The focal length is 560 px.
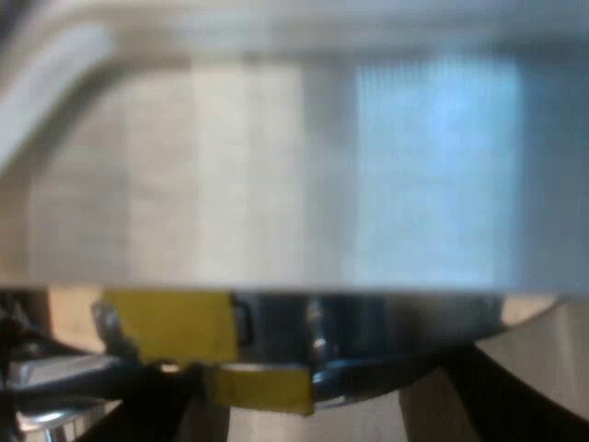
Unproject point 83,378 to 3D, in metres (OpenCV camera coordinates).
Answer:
(-0.058, 0.039, 0.149)

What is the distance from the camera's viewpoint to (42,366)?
15.0cm

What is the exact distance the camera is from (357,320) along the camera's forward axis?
0.114 metres

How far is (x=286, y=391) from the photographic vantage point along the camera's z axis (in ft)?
0.392

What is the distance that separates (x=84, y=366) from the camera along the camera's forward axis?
149 millimetres

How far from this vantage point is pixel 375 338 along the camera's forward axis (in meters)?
0.115

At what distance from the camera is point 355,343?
4.52 inches

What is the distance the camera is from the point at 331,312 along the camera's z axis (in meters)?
0.113

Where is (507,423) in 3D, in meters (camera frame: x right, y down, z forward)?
(0.039, 0.037, 0.109)

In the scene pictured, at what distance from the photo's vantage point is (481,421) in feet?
0.370

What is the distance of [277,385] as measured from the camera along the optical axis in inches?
4.70
